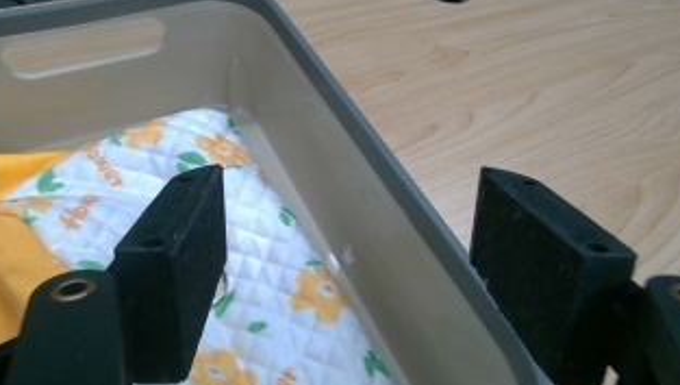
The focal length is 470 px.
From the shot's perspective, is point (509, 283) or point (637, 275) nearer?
point (509, 283)

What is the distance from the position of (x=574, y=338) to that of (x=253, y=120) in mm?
259

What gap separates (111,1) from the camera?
0.231 metres

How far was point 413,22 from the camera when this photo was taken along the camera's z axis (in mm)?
410

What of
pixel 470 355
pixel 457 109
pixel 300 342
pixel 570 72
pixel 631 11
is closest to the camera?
pixel 470 355

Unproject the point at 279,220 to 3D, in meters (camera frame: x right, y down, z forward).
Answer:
(-0.030, 0.013, 0.226)

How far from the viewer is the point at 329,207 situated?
9.81 inches

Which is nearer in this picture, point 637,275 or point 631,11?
point 637,275

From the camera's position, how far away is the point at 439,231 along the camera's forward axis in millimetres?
175

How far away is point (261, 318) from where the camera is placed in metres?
0.202

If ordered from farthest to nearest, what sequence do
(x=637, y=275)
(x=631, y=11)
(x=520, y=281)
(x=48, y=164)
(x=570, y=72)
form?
(x=631, y=11) > (x=570, y=72) > (x=637, y=275) > (x=48, y=164) > (x=520, y=281)

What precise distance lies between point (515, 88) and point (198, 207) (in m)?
0.345

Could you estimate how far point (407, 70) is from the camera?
36.9cm

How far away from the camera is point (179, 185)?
89 millimetres

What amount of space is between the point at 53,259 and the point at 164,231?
134 millimetres

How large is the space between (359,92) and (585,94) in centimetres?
18.2

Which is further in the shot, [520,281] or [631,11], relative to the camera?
[631,11]

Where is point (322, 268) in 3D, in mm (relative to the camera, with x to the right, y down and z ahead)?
(-9, 35, 219)

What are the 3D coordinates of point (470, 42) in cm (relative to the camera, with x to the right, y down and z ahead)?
(11.0, -12.8, 40.5)

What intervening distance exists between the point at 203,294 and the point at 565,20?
46.7 cm

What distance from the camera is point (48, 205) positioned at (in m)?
0.187

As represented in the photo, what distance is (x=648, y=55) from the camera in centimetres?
43.0

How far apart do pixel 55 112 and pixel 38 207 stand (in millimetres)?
97
